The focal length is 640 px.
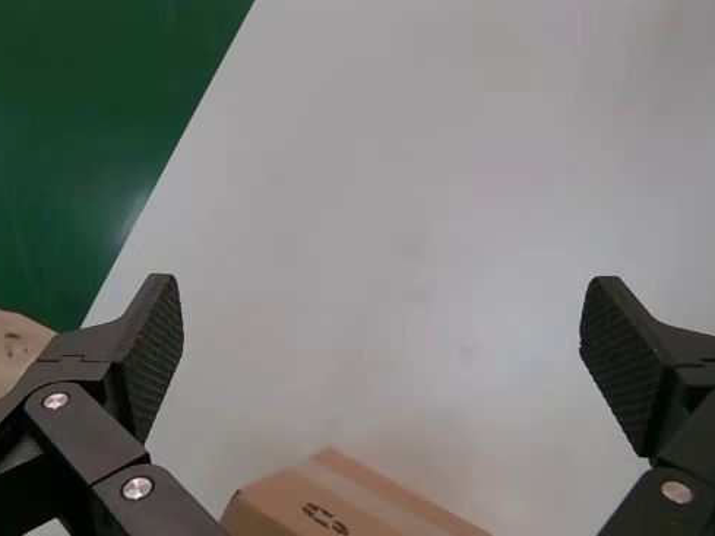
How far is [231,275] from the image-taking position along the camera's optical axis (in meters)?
0.504

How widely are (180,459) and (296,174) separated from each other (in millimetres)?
241

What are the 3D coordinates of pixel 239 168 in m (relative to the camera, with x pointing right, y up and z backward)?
(-0.097, 0.081, -0.517)

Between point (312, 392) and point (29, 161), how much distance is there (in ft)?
0.996

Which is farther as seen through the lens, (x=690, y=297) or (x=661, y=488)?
(x=690, y=297)

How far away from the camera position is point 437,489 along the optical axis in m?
0.483

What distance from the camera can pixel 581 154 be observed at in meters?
0.517

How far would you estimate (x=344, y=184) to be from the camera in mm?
515

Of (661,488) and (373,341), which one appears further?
(373,341)

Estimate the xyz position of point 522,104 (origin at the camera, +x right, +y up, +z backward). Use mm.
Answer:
(135, 134, -523)

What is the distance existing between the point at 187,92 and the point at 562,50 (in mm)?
314

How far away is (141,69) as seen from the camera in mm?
534

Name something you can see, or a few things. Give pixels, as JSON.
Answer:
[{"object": "small box", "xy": [369, 510]}]

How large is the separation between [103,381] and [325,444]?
0.391m

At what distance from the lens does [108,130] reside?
52.7 centimetres

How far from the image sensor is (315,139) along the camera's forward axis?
520 millimetres

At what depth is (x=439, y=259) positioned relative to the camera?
1.665 feet
